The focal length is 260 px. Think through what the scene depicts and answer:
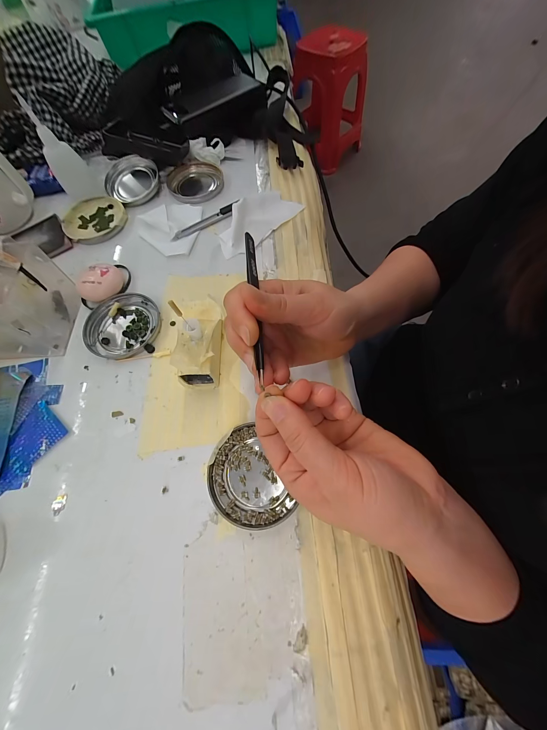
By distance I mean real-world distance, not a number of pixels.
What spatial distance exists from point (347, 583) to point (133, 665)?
0.512 ft

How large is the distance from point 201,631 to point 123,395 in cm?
19.9

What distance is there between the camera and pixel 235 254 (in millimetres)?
323

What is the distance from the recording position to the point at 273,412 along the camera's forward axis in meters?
0.150

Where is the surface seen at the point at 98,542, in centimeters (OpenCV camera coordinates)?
(-14.0, 14.1, 20.9)

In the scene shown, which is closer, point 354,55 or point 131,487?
point 131,487

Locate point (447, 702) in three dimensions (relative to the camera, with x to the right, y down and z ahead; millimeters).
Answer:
(230, 447, 348)

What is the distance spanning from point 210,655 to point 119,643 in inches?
2.55

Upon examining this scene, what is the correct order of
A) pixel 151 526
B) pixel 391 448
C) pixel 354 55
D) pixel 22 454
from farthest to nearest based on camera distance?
pixel 354 55 > pixel 22 454 > pixel 151 526 > pixel 391 448

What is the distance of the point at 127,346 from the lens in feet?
0.908

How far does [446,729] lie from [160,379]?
551mm

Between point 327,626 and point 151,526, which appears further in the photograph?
point 151,526

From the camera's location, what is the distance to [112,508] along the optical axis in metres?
0.218

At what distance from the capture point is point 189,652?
180 millimetres

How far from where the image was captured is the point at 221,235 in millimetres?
332

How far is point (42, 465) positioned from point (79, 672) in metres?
0.151

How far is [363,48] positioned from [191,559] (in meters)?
2.130

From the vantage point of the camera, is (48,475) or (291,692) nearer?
(291,692)

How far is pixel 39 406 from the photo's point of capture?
25.3 cm

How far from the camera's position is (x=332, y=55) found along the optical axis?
129.3cm

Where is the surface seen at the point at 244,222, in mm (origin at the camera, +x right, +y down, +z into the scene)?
(-35, -173, 318)

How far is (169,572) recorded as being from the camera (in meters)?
0.198

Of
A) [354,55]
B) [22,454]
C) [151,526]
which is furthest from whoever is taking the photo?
[354,55]
